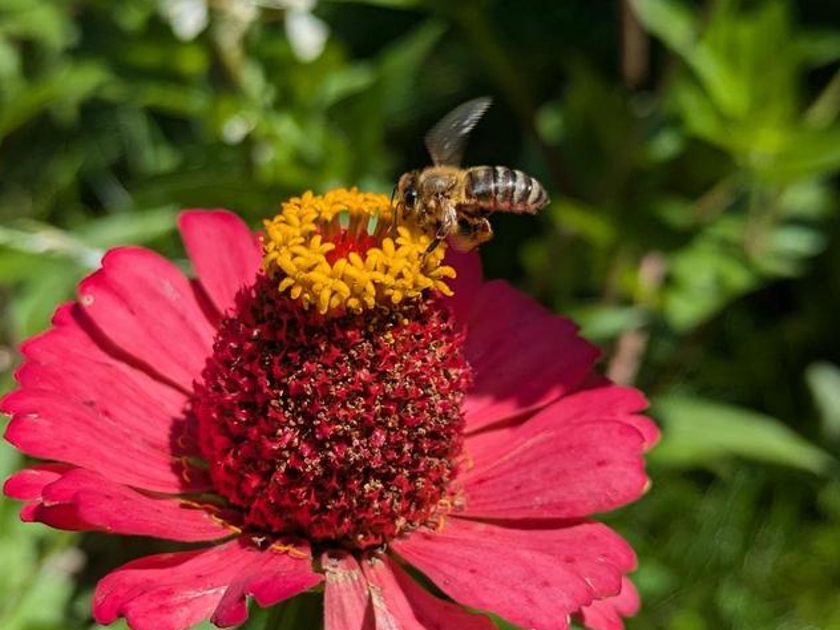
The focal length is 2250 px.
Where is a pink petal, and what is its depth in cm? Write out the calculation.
Location: (521, 566)
Endpoints: (396, 552), (634, 566)
Apparent size = sqrt((634 - 396)^2 + (566 - 552)^2) = 238 px
Real size ≈ 2.0 cm
Depth = focal length * real size / apparent size = 2250 * 2.0 / 238 = 18.9 cm
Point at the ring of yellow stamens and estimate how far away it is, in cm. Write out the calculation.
Location: (356, 249)
Endpoints: (265, 237), (455, 273)
Apparent size = sqrt((455 - 265)^2 + (273 - 237)^2) = 193 px
Real size ≈ 1.7 cm
Depth = focal length * real size / apparent size = 2250 * 1.7 / 193 = 19.8 cm
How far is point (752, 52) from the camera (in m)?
0.289
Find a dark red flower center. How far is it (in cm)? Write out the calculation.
Location: (332, 415)
Endpoints: (192, 410), (460, 423)
Apparent size = sqrt((460 - 192)^2 + (423 - 410)^2) = 268 px
Real size ≈ 2.4 cm
Depth = focal length * real size / apparent size = 2250 * 2.4 / 268 = 20.1 cm
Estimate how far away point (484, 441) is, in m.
0.217
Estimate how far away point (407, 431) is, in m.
0.204
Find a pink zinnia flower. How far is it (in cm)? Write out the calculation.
Location: (336, 456)
Endpoints: (48, 331), (631, 592)
Apparent size = sqrt((631 - 48)^2 + (592 - 331)^2) = 639 px
Real size ≈ 5.7 cm
Depth = focal length * real size / apparent size = 2250 * 5.7 / 639 = 20.1 cm
